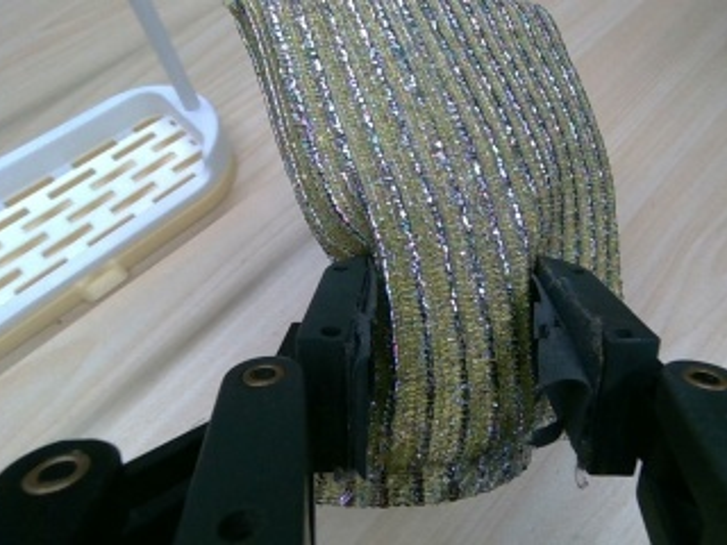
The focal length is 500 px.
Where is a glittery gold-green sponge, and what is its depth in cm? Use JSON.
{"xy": [441, 151], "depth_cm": 9.9}
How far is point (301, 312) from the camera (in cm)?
20.9
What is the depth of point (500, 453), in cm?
9.5
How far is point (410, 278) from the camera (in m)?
0.093
